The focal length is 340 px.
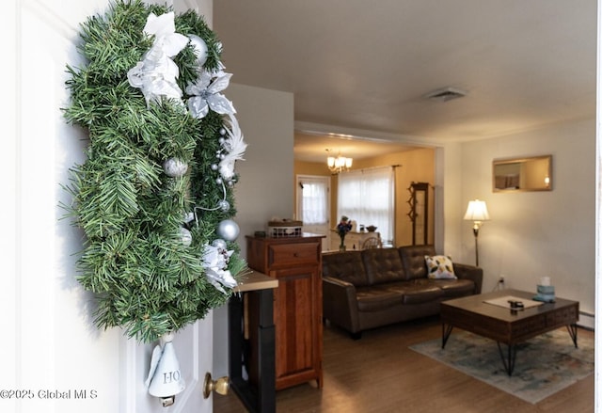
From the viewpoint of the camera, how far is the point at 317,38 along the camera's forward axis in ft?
7.07

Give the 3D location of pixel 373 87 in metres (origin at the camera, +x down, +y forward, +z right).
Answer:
(-1.07, 3.08, 0.66)

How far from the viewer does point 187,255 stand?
49 cm

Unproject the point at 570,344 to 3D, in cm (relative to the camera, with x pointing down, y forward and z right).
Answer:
(152, 375, 296)

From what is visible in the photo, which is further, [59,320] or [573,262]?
[573,262]

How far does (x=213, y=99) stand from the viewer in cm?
62

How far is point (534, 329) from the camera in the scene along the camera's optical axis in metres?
3.19

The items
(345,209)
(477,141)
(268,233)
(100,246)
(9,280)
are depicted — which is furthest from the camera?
(345,209)

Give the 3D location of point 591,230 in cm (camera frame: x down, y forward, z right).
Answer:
(28, 411, 350)

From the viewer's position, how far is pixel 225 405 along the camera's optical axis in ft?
8.59

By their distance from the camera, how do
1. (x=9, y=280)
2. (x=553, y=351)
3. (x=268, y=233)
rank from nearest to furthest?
(x=9, y=280)
(x=268, y=233)
(x=553, y=351)

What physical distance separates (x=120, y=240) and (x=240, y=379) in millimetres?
2820

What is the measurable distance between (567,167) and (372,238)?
3.11m

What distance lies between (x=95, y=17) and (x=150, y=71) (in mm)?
129

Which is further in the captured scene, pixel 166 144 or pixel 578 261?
pixel 578 261

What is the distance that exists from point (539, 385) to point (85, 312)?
3.59 m

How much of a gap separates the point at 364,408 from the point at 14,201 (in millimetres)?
2786

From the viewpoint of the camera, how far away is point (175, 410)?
77 cm

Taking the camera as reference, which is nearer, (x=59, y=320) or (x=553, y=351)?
(x=59, y=320)

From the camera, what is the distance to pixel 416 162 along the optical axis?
6332 mm

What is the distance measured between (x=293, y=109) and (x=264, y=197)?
105 cm

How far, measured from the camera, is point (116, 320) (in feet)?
1.61

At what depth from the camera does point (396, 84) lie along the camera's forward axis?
297cm
